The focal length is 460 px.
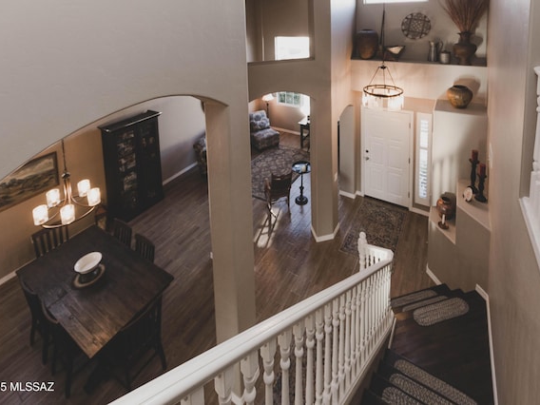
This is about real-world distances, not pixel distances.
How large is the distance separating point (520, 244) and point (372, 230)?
514 centimetres

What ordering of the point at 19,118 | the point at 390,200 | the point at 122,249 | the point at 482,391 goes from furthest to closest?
1. the point at 390,200
2. the point at 122,249
3. the point at 482,391
4. the point at 19,118

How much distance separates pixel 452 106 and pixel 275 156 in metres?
5.03

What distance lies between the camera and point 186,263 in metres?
6.96

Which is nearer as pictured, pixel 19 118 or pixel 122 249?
pixel 19 118

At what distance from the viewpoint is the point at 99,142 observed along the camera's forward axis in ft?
25.7

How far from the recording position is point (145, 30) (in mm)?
2955

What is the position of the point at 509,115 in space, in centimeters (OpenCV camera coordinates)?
(178, -65, 339)

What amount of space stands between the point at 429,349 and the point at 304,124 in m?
7.60

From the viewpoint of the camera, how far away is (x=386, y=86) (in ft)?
24.9

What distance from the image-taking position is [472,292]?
5647mm

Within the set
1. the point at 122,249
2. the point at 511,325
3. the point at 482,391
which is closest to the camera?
the point at 511,325

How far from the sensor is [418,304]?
5.37 meters

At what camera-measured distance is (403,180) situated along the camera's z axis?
8.40 meters

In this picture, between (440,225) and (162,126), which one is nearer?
(440,225)

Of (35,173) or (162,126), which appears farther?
(162,126)

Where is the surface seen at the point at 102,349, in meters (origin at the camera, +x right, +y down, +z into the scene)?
(-1.65, 1.45, 4.54)

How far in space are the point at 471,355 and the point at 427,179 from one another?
435 cm

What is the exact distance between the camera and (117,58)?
9.07ft

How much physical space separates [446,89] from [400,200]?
2228mm

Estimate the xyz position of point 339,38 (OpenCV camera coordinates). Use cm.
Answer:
(111, -259, 723)

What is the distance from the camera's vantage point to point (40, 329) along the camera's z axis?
205 inches

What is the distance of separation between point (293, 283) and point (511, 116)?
12.9 feet
